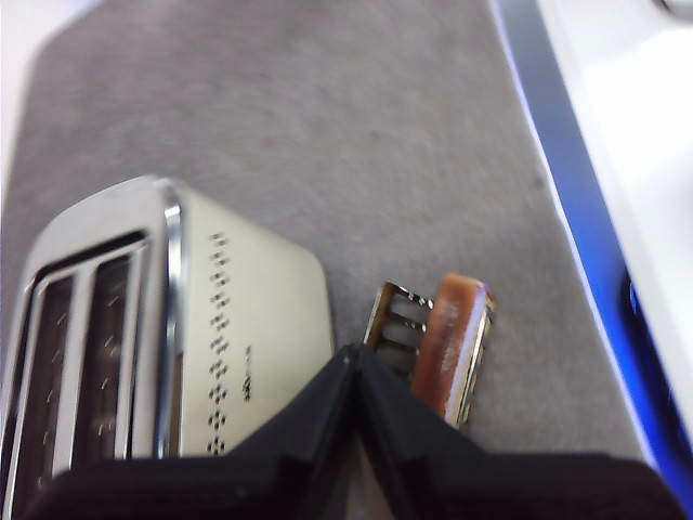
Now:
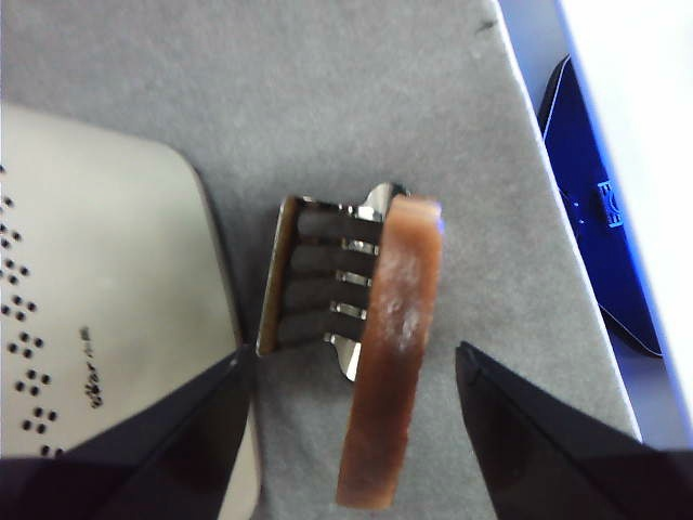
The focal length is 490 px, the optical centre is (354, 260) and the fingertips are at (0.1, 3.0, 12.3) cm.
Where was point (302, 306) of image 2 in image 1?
[388, 366]
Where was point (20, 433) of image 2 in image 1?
[207, 399]
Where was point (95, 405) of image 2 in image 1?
[246, 398]
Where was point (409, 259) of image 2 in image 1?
[455, 301]
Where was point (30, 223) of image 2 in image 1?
[235, 275]
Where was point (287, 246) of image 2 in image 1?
[382, 320]
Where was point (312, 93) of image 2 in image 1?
[411, 222]
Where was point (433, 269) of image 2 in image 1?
[470, 308]
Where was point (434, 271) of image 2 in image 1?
[471, 309]
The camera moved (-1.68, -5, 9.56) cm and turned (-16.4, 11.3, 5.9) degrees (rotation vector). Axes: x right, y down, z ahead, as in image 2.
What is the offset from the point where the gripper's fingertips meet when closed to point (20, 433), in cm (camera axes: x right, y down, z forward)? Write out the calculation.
Match in image 1: (207, 399)
Lens distortion: small
Corrected for the turn = (207, 399) rotated by (16.4, -11.3, -5.9) degrees = (112, 280)
Shift in y = 280 - 433 = -153 px
Pixels from centre = 280 - 260 = 20 px
Depth = (focal length · move down - pixels from centre · move ahead) / shift = (490 · (-5) - 20 · 9.56) / (-153) = (-2450 - 191.2) / (-153) = -2641.2 / (-153) = 17.3 cm
Right of the camera = (x - centre x) · depth / focal length = (20 - 354) · 17.3 / 490 = -11.8 cm
Down from the camera = (y - centre y) · depth / focal length = (433 - 260) · 17.3 / 490 = 6.1 cm
Offset = (right, down, depth) - fingertips = (-11.8, 6.1, 17.3) - (0.1, 3.0, 12.3) = (-11.9, 3.1, 5.0) cm
Would the fingertips close on that exact spot? no
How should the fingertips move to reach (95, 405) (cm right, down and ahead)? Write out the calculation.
Match in image 1: (246, 398)
Lens distortion: small
Corrected for the turn = (246, 398) rotated by (16.4, -11.3, -5.9) degrees = (154, 274)
Shift in y = 274 - 405 = -131 px
Pixels from centre = 274 - 260 = 14 px
Depth = (focal length · move down - pixels from centre · move ahead) / shift = (490 · (-5) - 14 · 9.56) / (-131) = (-2450 - 133.84) / (-131) = -2583.84 / (-131) = 19.7 cm
Right of the camera = (x - centre x) · depth / focal length = (95 - 354) · 19.7 / 490 = -10.4 cm
Down from the camera = (y - centre y) · depth / focal length = (405 - 260) · 19.7 / 490 = 5.8 cm
Offset = (right, down, depth) - fingertips = (-10.4, 5.8, 19.7) - (0.1, 3.0, 12.3) = (-10.5, 2.8, 7.4) cm
Would the fingertips close on that exact spot? no
